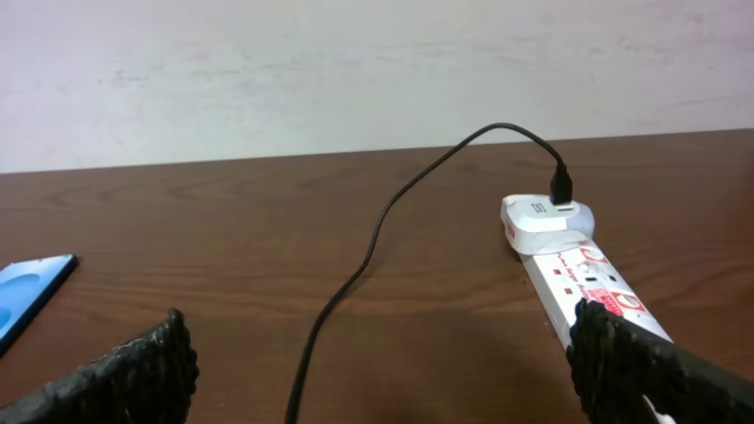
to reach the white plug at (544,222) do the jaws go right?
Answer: yes
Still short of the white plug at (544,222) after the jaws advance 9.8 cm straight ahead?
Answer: yes
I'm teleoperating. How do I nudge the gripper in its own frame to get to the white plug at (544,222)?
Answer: right 14.0 cm, down 6.9 cm, forward 21.2 cm
